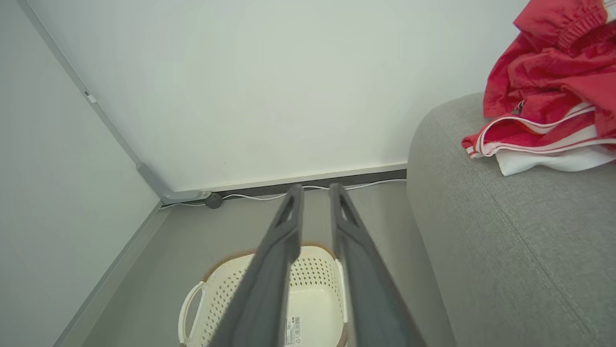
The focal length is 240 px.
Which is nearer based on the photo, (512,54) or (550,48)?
(550,48)

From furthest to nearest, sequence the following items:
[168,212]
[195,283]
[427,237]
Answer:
[168,212] → [195,283] → [427,237]

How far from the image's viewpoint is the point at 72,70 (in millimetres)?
601

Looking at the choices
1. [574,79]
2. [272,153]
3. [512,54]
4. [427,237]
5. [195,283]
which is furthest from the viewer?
[272,153]

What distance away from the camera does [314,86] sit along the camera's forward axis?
0.607 m

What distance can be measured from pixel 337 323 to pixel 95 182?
711 millimetres

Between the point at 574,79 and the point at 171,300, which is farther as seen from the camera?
the point at 171,300

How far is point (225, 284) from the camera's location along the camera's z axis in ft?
1.579

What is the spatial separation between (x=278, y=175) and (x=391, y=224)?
0.380 meters

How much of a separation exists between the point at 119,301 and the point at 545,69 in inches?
38.33

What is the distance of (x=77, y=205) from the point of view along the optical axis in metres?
0.582

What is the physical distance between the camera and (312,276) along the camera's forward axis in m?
0.516

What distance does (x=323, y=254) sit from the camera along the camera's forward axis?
0.469 meters

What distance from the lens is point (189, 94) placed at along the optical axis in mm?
640

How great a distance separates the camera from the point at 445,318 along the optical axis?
425 mm

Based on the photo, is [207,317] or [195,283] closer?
[207,317]

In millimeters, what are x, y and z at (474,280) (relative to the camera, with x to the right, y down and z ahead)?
(189, 123, 266)

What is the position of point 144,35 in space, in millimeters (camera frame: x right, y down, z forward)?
(-392, -327, 554)

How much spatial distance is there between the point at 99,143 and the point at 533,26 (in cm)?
93.4

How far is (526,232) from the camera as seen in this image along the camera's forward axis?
220 millimetres

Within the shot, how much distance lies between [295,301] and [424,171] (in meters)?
0.382

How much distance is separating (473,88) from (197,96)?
706mm

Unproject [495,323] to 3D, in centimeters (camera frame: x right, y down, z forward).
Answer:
(18.4, 14.8, 22.5)
